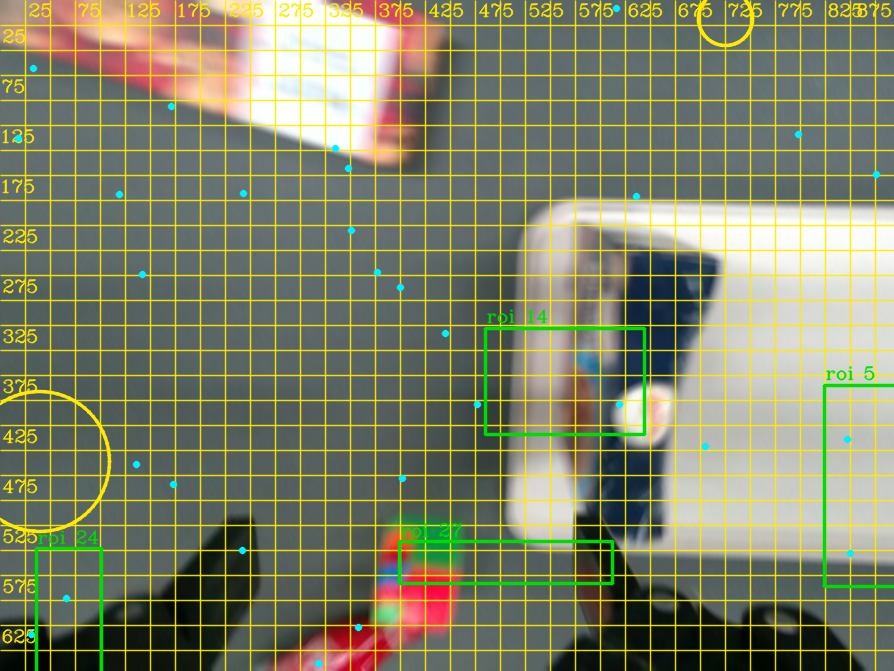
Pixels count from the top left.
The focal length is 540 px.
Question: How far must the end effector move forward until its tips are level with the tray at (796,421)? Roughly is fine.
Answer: 18 cm.

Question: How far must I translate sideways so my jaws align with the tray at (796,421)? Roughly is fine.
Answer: Right: 24 cm.

